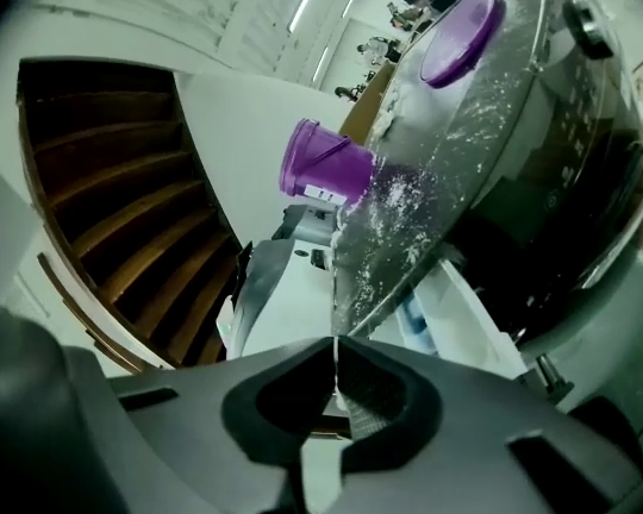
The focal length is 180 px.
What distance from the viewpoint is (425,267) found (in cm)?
12.7

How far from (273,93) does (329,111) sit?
1.512ft

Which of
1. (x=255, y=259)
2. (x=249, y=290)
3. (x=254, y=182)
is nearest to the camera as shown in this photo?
(x=249, y=290)

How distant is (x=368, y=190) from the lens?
1.023 feet

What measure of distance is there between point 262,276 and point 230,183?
1325 millimetres

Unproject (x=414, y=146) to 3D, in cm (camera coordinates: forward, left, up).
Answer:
(17.4, -10.9, 13.1)

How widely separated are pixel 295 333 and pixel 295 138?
1.510ft

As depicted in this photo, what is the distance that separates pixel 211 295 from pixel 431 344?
159.6 centimetres

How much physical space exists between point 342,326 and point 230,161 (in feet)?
5.355

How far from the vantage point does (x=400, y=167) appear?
20.1cm

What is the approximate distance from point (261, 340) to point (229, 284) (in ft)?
4.391

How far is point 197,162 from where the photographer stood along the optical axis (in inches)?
50.77

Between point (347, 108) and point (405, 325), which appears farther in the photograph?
point (347, 108)

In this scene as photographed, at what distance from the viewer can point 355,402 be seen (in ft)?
0.284

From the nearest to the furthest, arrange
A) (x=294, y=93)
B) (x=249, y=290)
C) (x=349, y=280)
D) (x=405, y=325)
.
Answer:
(x=405, y=325), (x=349, y=280), (x=249, y=290), (x=294, y=93)

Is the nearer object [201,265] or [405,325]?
[405,325]

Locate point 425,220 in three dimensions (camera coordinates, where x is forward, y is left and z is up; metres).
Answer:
(0.129, -0.083, 0.029)

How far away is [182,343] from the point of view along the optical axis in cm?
100.7

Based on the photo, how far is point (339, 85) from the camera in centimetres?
356.0

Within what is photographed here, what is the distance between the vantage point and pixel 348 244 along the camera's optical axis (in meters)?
0.337

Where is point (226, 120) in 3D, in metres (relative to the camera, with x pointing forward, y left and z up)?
(1.151, 0.787, 1.084)

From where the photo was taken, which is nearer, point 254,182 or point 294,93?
point 294,93

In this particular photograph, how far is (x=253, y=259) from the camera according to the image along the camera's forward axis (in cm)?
56.4
